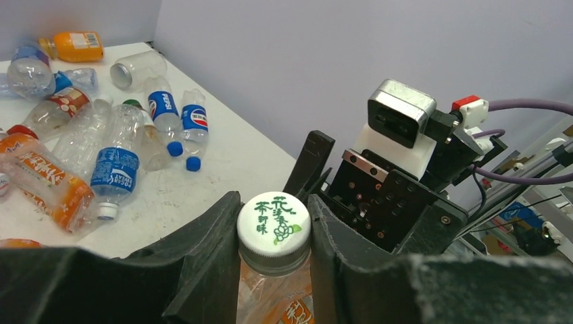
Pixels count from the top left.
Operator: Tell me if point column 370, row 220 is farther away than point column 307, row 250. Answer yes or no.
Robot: yes
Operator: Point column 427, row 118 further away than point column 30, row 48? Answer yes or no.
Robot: no
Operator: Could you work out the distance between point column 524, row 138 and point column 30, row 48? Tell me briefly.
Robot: Roughly 1.067 m in a straight line.
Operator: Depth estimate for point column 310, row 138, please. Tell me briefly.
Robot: 0.244 m from the camera.
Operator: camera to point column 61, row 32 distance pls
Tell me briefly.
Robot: Looks like 0.660 m.
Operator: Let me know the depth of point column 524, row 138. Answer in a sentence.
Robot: Point column 524, row 138 sits about 0.681 m away.
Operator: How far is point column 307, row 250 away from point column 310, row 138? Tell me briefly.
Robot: About 0.140 m.
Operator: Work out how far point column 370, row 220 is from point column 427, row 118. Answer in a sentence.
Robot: They're about 0.090 m apart.
